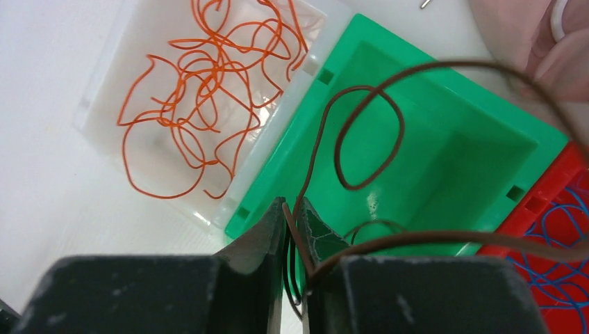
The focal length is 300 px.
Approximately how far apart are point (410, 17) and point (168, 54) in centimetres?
17.8

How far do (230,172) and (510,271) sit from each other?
0.765 ft

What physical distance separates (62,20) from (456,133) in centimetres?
34.5

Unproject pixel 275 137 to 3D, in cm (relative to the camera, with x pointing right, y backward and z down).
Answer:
(-1.0, -16.7, -1.7)

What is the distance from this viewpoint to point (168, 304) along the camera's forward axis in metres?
0.033

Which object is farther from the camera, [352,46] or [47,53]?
[47,53]

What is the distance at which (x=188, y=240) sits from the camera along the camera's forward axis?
27.3cm

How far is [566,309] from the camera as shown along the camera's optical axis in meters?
0.030

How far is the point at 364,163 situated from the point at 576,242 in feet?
0.502

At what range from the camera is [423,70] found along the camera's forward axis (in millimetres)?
149

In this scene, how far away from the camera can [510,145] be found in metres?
0.163

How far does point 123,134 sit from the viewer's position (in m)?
0.224

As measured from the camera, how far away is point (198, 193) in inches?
9.60

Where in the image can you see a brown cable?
(362, 139)

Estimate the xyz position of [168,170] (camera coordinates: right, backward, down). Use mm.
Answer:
(-105, -253, 2)

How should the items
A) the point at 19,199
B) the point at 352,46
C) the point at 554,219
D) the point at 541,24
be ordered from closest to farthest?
the point at 352,46 → the point at 541,24 → the point at 554,219 → the point at 19,199

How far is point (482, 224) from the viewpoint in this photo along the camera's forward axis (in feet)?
0.505

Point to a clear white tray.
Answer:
(94, 104)

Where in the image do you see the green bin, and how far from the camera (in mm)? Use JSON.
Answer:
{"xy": [452, 160], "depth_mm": 222}

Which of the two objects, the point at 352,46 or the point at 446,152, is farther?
the point at 446,152
